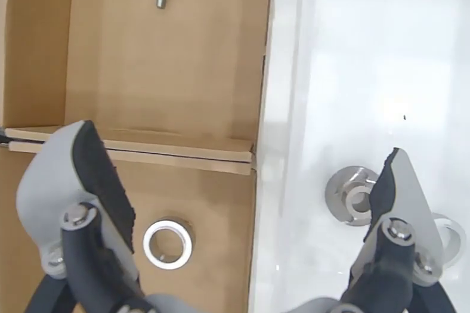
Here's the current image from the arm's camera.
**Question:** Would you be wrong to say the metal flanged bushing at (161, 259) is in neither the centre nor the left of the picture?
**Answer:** yes

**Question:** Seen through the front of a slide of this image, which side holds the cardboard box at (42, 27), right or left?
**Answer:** left

